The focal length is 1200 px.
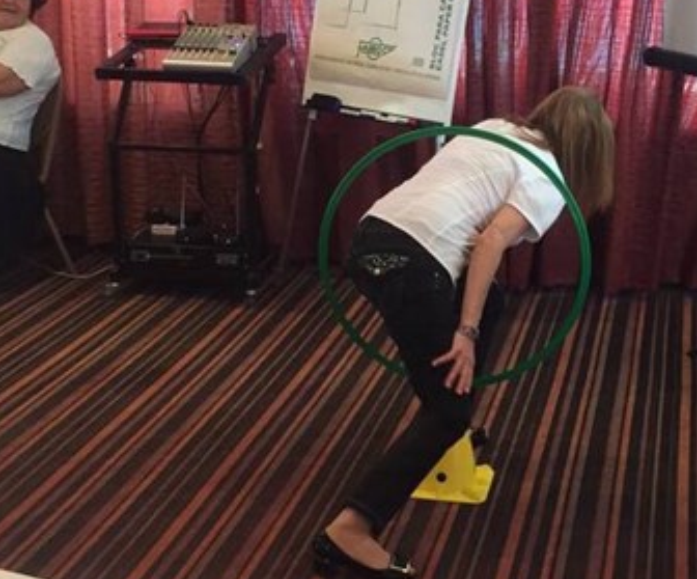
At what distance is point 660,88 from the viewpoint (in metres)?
3.96

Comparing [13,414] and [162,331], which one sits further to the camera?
[162,331]

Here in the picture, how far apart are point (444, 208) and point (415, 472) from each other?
54cm

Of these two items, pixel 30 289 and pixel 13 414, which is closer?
pixel 13 414

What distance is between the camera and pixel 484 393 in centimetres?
344

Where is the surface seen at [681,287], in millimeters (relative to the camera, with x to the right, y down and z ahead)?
(1190, -7, 4229)

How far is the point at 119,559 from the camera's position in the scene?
261 centimetres

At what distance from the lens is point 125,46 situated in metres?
4.31

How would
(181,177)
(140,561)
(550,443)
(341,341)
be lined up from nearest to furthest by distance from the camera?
(140,561)
(550,443)
(341,341)
(181,177)

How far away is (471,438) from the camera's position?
2.99 meters

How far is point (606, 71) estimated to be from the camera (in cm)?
395

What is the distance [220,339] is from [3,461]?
0.96 meters

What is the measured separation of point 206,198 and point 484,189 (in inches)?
90.9

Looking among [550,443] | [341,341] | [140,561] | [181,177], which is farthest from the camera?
[181,177]

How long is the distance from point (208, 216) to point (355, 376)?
127 cm

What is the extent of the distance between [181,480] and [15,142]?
5.70ft

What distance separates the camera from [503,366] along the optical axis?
3.63 m

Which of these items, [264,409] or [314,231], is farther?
[314,231]

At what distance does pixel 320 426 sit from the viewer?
128 inches

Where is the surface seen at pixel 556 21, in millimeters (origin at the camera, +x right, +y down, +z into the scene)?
(691, -889, 3934)

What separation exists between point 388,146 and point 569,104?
0.44m

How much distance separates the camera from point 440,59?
11.8ft

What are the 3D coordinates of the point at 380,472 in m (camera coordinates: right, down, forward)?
(0.07, 0.37, 2.46)
